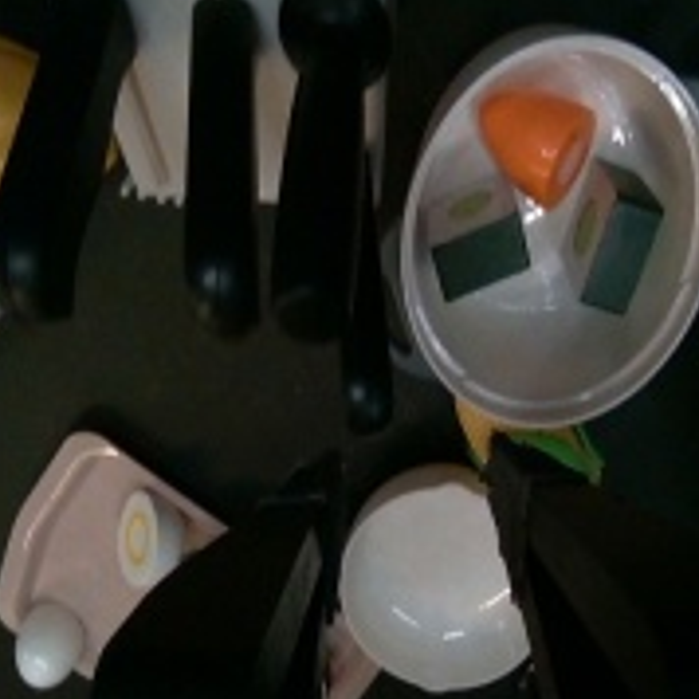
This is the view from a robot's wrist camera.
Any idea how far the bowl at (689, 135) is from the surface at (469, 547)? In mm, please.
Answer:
201 millimeters.
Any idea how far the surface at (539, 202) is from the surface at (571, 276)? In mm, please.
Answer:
42 millimeters.
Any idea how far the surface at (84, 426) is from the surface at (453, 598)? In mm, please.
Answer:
220 millimeters.
